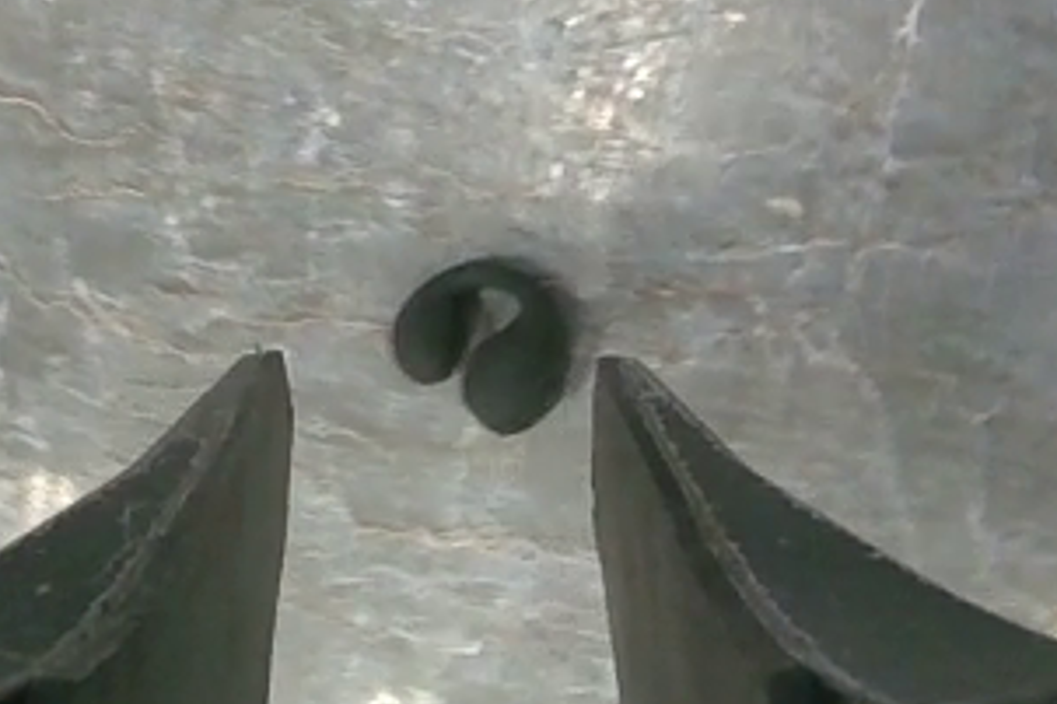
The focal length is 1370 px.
### Please work out how wide the black earbud at (491, 316) is. Give it in millimeters. A rough figure will do. Digits only.
25

### How far away from the viewer does the black earbud at (491, 316) sit? Give it in millimeters. A rough figure will do. Digits only.
206

